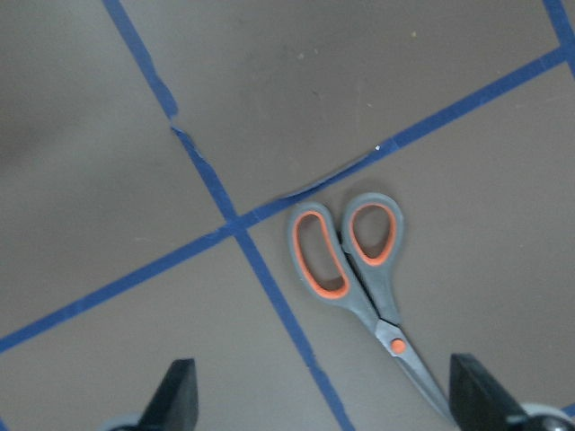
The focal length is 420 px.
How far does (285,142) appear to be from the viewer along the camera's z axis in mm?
271

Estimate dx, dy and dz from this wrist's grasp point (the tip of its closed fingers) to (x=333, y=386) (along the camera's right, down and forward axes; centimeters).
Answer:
(2.0, 6.5, 14.2)

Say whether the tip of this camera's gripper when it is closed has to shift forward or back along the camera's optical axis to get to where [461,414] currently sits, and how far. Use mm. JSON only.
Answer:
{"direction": "back", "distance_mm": 24}

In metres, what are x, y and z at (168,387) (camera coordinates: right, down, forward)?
(-0.036, 0.051, 0.125)

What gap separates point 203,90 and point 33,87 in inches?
4.38

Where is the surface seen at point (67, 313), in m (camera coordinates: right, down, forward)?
(-0.158, 0.069, 0.297)

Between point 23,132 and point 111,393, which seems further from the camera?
point 111,393

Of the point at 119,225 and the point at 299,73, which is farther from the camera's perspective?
the point at 119,225

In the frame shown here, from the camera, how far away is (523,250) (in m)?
0.280

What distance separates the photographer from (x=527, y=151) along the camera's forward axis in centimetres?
26.8

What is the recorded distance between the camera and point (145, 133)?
273 millimetres

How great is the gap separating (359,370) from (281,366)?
5.6 cm

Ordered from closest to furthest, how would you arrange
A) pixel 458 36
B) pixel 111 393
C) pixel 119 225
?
pixel 458 36 < pixel 119 225 < pixel 111 393

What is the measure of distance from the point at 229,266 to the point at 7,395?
7.82 inches

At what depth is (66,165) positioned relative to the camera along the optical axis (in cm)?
27.8

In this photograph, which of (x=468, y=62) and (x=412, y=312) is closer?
(x=468, y=62)

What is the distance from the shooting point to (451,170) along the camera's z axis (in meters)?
0.271

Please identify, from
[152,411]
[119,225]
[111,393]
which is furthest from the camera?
[111,393]

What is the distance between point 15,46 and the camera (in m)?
0.265

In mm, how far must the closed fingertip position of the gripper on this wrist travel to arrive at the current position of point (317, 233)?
130

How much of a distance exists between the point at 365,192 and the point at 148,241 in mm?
150

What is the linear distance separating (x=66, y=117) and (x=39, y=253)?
0.318ft

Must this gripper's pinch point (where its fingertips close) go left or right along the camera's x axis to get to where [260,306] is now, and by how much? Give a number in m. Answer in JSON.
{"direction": "left", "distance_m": 0.032}

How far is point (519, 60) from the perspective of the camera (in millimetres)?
258

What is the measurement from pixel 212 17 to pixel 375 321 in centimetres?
22.4

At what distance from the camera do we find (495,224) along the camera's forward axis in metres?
0.277

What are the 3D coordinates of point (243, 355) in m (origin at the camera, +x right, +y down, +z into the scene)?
(-0.033, 0.099, 0.300)
